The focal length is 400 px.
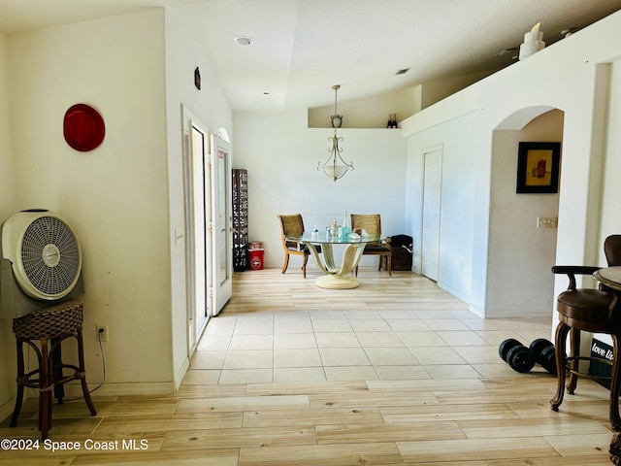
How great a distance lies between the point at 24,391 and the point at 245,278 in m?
3.89

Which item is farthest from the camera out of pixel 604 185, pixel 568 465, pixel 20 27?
pixel 604 185

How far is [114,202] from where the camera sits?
2566 millimetres

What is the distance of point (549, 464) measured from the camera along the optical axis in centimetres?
203

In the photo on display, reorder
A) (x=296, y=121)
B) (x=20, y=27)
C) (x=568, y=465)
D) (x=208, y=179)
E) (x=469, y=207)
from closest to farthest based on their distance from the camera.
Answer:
(x=568, y=465), (x=20, y=27), (x=208, y=179), (x=469, y=207), (x=296, y=121)

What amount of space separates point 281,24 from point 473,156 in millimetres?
2808

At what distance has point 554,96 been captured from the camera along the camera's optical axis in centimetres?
332

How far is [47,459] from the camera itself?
6.73 ft

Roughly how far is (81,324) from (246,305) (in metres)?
2.56

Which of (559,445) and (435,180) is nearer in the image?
(559,445)

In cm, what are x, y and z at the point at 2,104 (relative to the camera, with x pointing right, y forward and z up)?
(-186, 241, 77)

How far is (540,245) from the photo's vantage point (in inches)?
172

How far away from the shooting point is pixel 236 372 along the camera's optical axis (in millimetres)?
3045

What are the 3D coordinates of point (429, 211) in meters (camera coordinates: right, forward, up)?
(1.91, 6.43, 0.35)

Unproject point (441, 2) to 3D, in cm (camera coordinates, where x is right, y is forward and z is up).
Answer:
(111, 340, 196)

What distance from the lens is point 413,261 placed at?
7016 mm

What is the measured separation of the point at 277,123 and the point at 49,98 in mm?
4985

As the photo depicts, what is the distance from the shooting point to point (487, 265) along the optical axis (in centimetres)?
436

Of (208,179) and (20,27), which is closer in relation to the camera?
(20,27)

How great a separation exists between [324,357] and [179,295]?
1.28m

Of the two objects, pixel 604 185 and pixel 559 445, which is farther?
pixel 604 185

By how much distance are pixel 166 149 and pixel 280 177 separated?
477 cm

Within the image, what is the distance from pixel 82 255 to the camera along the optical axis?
2.58 m
